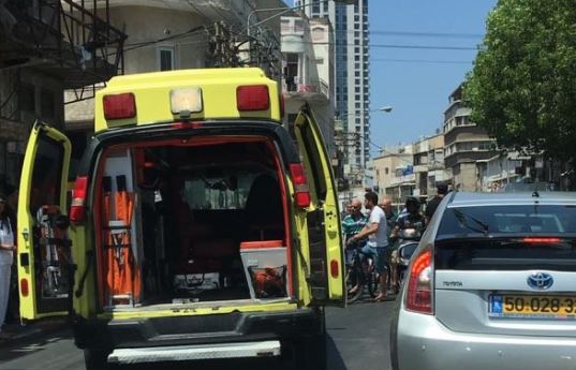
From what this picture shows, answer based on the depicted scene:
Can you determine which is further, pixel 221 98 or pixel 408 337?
pixel 221 98

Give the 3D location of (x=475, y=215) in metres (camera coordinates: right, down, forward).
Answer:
(1.27, 0.20, 5.70)

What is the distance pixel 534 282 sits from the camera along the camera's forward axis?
502 cm

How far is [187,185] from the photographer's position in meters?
8.82

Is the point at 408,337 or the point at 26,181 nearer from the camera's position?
the point at 408,337

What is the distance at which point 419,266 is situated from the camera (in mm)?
5317

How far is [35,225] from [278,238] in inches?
110

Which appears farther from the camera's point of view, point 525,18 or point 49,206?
point 525,18

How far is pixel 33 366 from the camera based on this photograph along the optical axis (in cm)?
848

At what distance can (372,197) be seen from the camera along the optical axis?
13.7 metres

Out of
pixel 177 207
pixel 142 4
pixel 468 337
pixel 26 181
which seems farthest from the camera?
pixel 142 4

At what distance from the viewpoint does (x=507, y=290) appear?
5040 mm

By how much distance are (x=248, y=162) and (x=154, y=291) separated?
1700 mm

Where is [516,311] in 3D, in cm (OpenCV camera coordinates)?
(137, 76, 505)

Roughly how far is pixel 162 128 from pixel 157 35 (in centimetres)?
2576

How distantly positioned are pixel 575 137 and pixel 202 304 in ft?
71.5

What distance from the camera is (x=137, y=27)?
30.8m

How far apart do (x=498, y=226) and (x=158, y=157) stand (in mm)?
3995

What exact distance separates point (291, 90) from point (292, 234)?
41.8 metres

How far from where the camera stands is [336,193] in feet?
20.9

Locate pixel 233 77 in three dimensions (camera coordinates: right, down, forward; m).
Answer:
(-0.43, -0.84, 6.43)

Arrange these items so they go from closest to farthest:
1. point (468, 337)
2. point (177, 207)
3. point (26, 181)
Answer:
point (468, 337), point (26, 181), point (177, 207)

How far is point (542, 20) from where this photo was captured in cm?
2591
